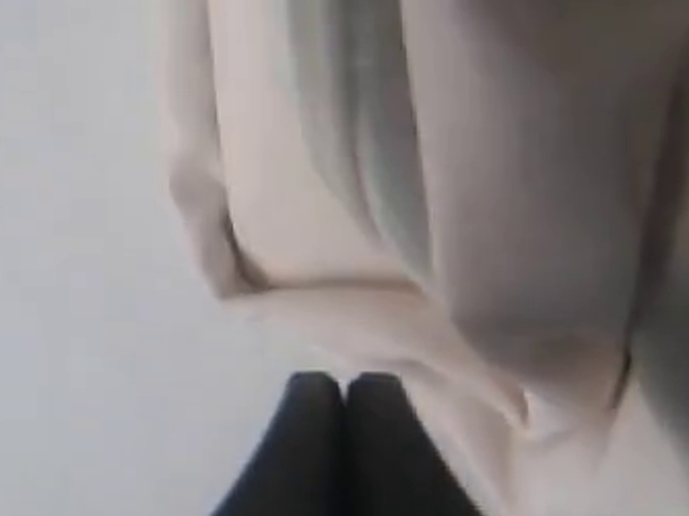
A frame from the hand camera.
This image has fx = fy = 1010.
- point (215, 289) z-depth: 246mm.
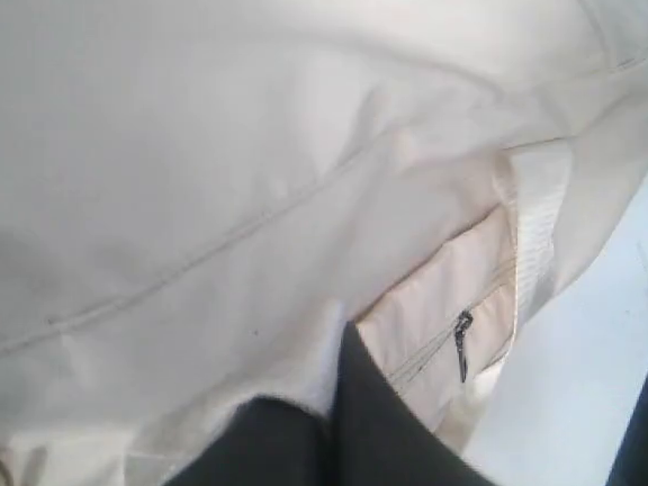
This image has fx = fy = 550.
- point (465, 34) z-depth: 347mm.
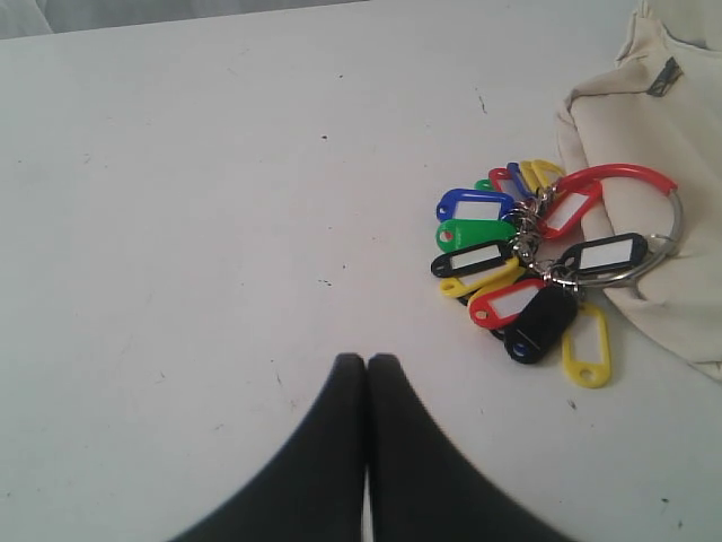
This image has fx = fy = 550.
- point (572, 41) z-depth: 517mm.
